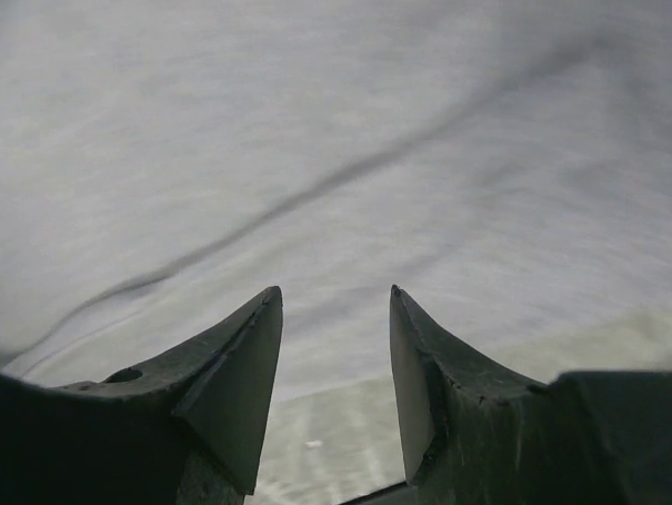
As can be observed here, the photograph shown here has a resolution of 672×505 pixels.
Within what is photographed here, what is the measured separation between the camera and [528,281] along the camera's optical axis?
0.28 metres

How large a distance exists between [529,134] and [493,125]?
0.066ft

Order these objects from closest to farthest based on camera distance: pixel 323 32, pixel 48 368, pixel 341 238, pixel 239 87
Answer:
pixel 323 32
pixel 239 87
pixel 341 238
pixel 48 368

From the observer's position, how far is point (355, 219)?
27.5 centimetres

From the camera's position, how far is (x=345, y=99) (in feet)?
0.81

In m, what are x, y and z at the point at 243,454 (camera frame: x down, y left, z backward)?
(0.046, 0.021, -0.101)

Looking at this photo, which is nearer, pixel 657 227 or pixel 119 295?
pixel 657 227

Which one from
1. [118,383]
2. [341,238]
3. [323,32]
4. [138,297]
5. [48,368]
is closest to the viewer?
[118,383]

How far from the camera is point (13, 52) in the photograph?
26.8 centimetres

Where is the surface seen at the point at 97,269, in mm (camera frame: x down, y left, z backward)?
(13, 179, -331)

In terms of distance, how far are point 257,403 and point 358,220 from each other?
0.569 feet

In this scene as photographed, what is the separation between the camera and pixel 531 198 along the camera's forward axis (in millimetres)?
246

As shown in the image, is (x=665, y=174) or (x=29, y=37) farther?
(x=29, y=37)

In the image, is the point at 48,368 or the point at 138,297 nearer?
the point at 138,297

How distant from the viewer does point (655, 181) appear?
0.773 feet

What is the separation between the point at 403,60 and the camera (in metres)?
0.23

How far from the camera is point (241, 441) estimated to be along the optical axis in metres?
0.10

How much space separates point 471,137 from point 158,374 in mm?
206

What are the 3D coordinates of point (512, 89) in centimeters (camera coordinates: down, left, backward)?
(-8.6, -9.3, -22.4)

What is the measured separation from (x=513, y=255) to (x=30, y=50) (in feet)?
1.05

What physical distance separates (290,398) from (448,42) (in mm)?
281

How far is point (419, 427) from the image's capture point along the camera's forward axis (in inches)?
3.40

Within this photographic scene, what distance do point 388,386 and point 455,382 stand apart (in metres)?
0.27
